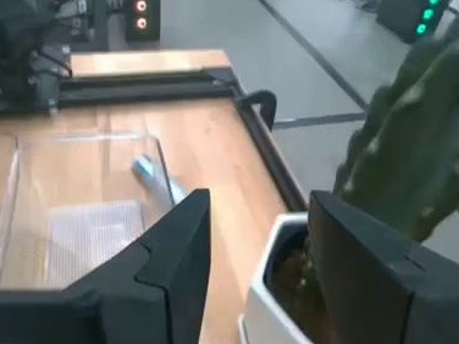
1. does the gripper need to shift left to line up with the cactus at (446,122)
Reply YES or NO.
NO.
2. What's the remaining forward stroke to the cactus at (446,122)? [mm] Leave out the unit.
57
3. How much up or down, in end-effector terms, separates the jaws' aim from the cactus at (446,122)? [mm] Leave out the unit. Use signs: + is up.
+9
